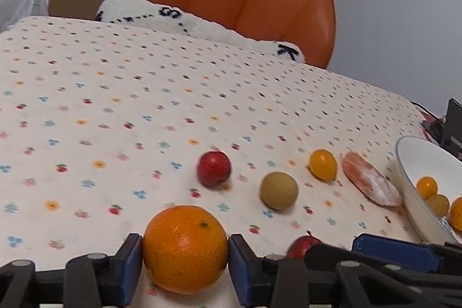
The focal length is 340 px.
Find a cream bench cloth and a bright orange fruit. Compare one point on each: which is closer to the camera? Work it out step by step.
Cream bench cloth: pixel (98, 111), depth: about 27.1 cm
Bright orange fruit: pixel (185, 249), depth: about 13.6 cm
Compare the depths: 13.6 < 27.1
Closer: bright orange fruit
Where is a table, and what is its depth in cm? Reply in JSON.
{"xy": [80, 129], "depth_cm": 24.7}
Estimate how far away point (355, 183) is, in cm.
28.8
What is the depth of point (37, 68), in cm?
30.0
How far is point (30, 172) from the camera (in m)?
0.201
